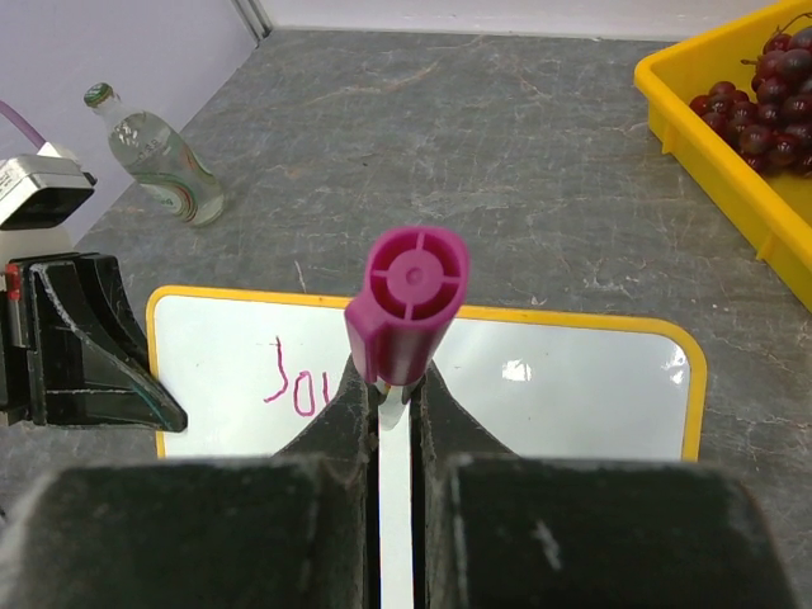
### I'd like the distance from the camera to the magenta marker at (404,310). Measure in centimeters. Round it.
approx. 6 cm

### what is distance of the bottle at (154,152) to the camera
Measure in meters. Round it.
approx. 0.50 m

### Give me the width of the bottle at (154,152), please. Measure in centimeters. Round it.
approx. 7 cm

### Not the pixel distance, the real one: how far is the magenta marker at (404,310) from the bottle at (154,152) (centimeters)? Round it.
approx. 53 cm

